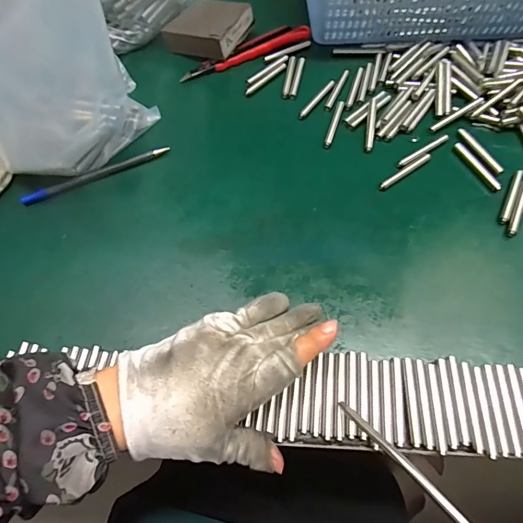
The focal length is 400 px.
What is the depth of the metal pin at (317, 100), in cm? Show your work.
Opposite edges: (334, 81), (299, 119)
Actual size parallel to the image plane ≈ 5.3 cm
Size in pixels = √((334 − 299)² + (119 − 81)²) = 52 px
Distance = focal length × actual size ÷ size in pixels = 400 × 5.3 ÷ 52 = 40.8 cm
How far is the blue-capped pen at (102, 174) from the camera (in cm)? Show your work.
Opposite edges: (21, 202), (170, 148)
Actual size parallel to the image plane ≈ 15.0 cm
Size in pixels = √((170 − 21)² + (202 − 148)²) = 158 px
Distance = focal length × actual size ÷ size in pixels = 400 × 15.0 ÷ 158 = 38.0 cm
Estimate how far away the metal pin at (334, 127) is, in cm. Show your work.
Opposite edges: (341, 100), (325, 148)
Actual size parallel to the image plane ≈ 5.0 cm
Size in pixels = √((341 − 325)² + (148 − 100)²) = 51 px
Distance = focal length × actual size ÷ size in pixels = 400 × 5.0 ÷ 51 = 39.2 cm
